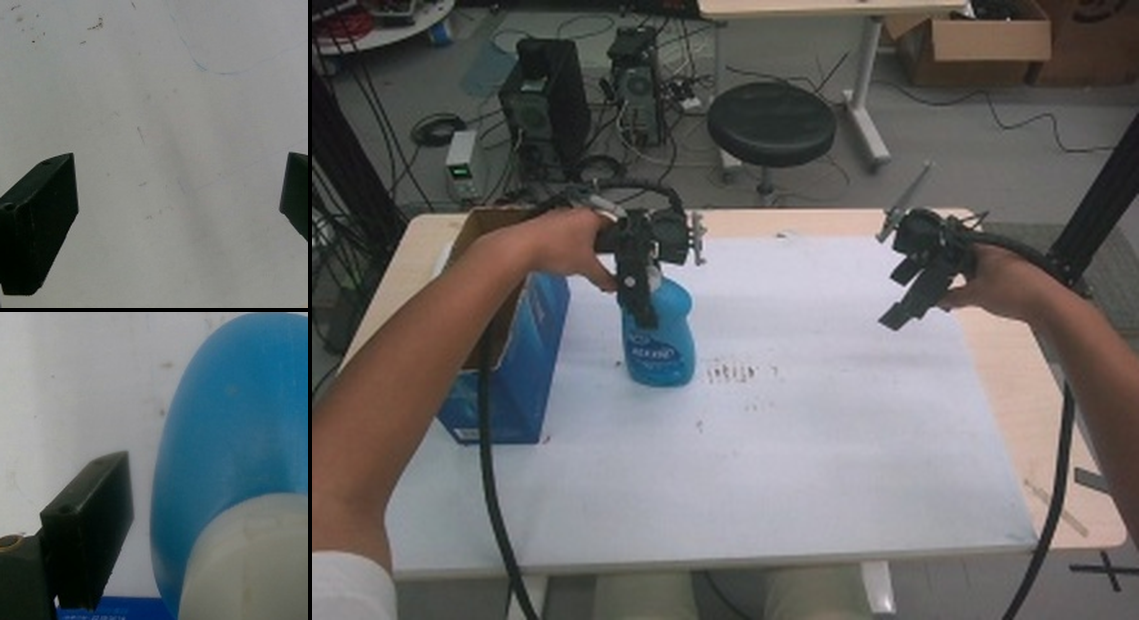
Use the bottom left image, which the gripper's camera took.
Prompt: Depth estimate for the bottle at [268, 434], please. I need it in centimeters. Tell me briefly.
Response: The distance between the lens and the bottle at [268, 434] is 4.9 cm.

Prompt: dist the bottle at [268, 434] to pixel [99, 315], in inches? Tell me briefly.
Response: As the crow flies, the bottle at [268, 434] to pixel [99, 315] is 7.7 in.

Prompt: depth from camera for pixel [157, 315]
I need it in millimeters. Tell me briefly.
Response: The range from the camera to pixel [157, 315] is 208 mm.

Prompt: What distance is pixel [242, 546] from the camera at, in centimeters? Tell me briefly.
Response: The distance between the lens and pixel [242, 546] is 3.7 cm.

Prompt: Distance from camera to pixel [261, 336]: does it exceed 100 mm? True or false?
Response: false

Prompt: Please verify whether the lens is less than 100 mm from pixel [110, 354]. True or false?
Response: false

